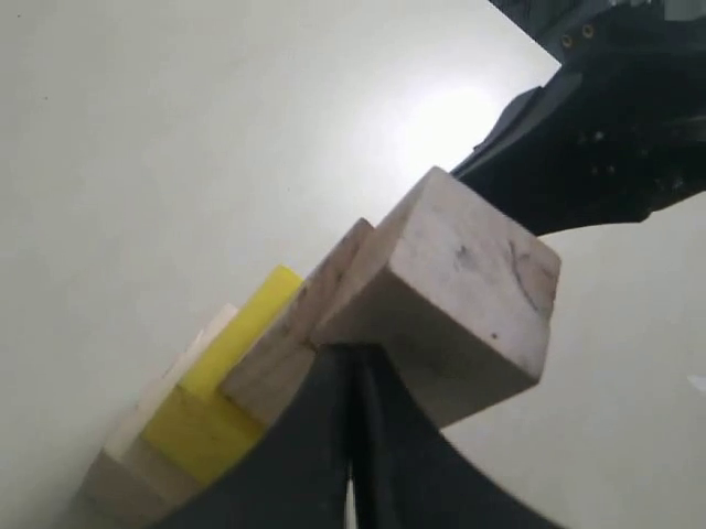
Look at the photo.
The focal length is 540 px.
**Need depth of the spot at pixel 442,269 from the camera. Round it.**
11 centimetres

**Need depth of the spot at pixel 525,446 from the camera. Round it.**
39 centimetres

**Need depth of the spot at pixel 362,444 from the camera. Round it.**
9 centimetres

